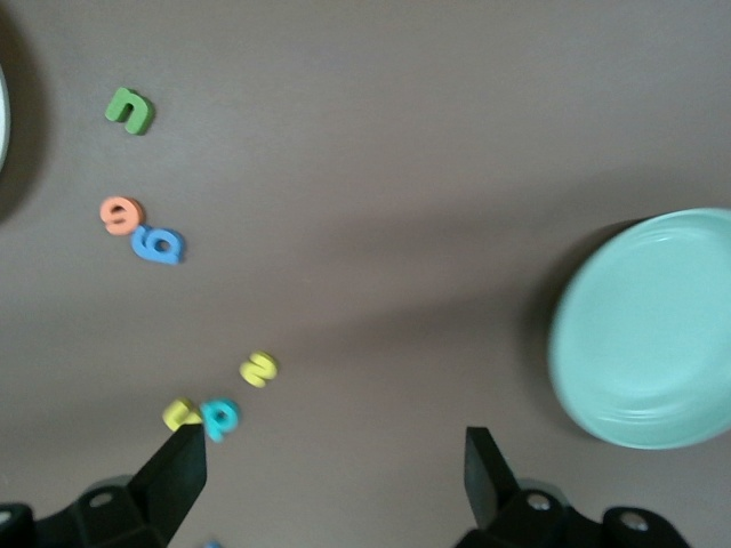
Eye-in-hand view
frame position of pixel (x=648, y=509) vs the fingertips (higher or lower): lower
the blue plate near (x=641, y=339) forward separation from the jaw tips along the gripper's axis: 19 cm
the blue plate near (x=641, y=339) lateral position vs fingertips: right: 24 cm
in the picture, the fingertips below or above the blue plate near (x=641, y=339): below
